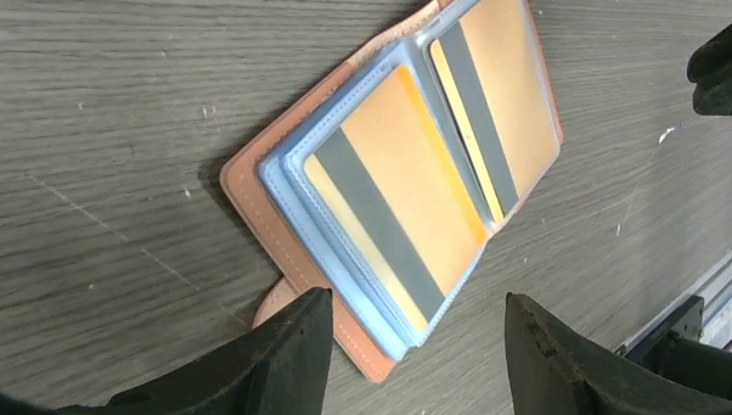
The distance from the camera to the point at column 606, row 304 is 33.9 centimeters.
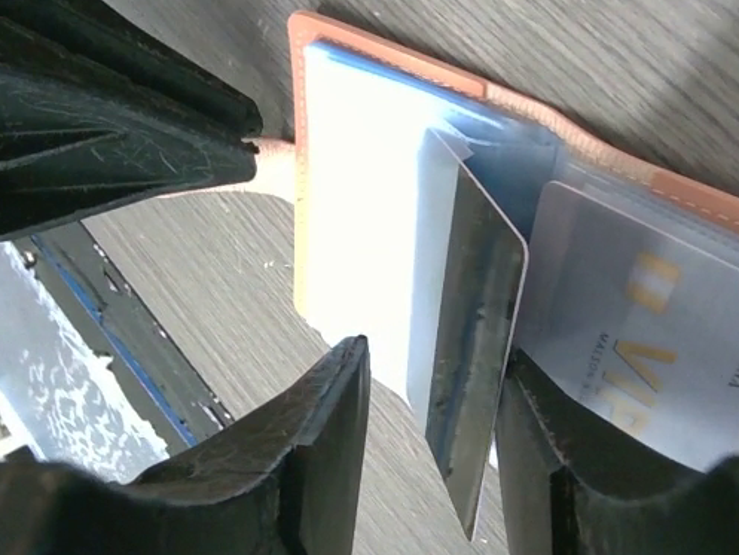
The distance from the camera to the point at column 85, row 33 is 16.9 centimeters.
